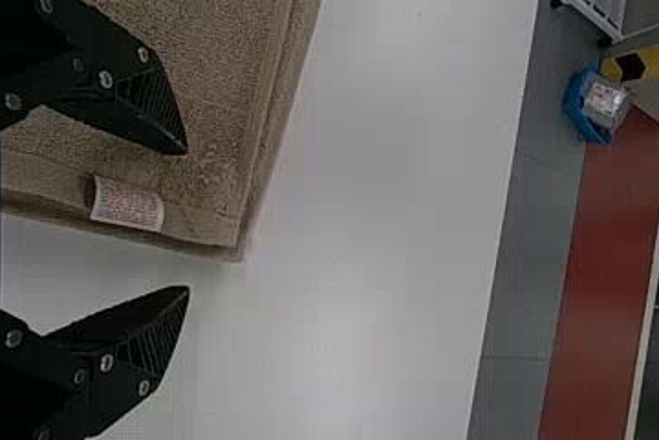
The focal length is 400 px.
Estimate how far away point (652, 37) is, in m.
1.675
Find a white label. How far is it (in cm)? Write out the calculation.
Location: (129, 204)
Edges: (124, 226), (131, 187)
Apparent size = √((131 − 124)² + (226 − 187)²) = 40 px
Physical size ≈ 1.7 cm
Depth = focal length × physical size / apparent size = 400 × 1.7 / 40 = 17.0 cm
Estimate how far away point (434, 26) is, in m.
0.283
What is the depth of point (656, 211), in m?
2.202
